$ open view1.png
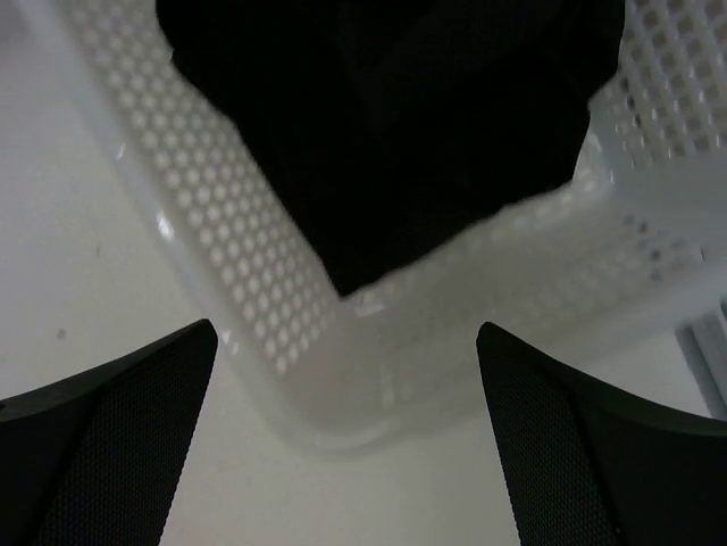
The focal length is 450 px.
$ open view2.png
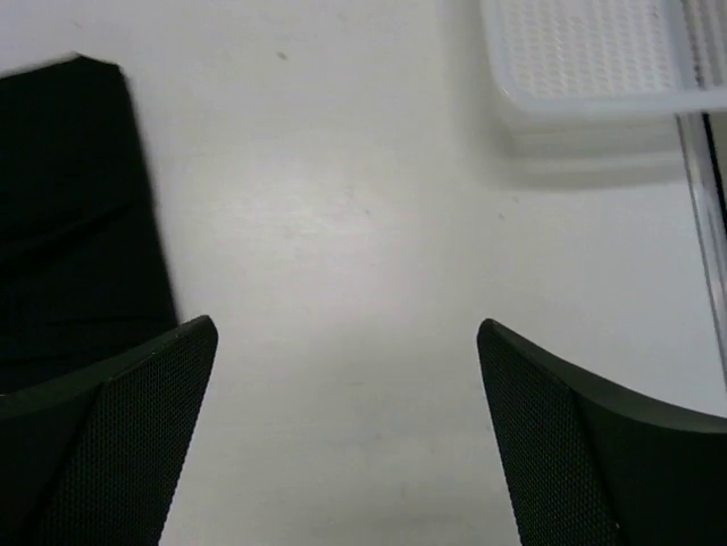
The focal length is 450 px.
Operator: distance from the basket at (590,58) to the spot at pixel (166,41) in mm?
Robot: approx 419 mm
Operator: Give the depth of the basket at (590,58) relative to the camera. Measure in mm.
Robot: Roughly 435 mm from the viewpoint.
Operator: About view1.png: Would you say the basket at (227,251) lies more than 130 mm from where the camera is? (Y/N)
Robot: Y
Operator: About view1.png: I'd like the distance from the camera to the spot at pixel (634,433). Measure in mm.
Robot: I'd estimate 64 mm.
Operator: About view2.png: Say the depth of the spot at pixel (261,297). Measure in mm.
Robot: Approximately 409 mm.
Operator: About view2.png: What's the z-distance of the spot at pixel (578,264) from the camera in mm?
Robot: Around 420 mm.
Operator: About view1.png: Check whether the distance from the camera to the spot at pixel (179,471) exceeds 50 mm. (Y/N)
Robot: Y
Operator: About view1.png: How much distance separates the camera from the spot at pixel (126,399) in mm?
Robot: Depth: 94 mm.
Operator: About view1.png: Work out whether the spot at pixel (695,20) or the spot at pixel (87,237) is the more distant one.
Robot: The spot at pixel (87,237) is further.
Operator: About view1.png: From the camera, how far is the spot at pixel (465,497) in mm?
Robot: Looks like 323 mm.
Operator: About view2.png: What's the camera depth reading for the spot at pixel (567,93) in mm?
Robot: Its depth is about 432 mm.
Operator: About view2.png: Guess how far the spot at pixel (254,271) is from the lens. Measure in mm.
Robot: Approximately 411 mm.
